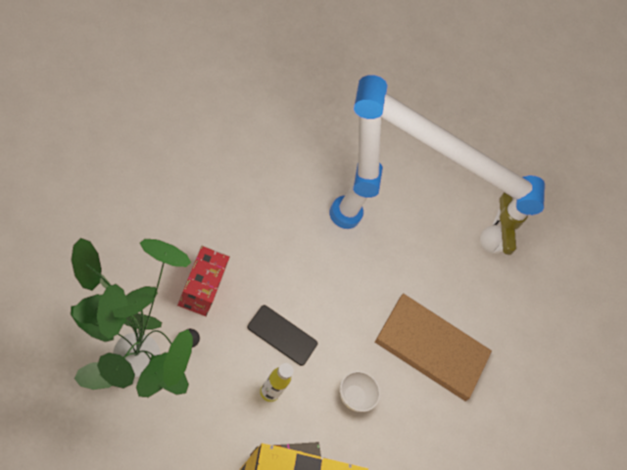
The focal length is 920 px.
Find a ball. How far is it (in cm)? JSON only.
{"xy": [491, 238], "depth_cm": 220.7}
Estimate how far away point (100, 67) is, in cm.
226.3
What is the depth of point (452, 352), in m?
2.134
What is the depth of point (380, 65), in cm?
253.3
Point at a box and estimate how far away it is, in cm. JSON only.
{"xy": [433, 347], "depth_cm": 212.6}
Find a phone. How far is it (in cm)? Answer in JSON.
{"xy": [282, 335], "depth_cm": 205.0}
